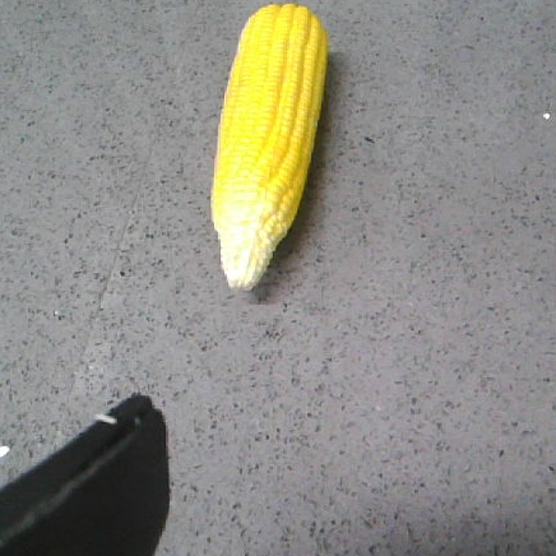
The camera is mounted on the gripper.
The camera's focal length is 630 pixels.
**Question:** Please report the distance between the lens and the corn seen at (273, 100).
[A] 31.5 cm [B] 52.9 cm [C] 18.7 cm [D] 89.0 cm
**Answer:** A

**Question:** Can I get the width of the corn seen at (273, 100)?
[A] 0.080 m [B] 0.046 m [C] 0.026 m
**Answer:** B

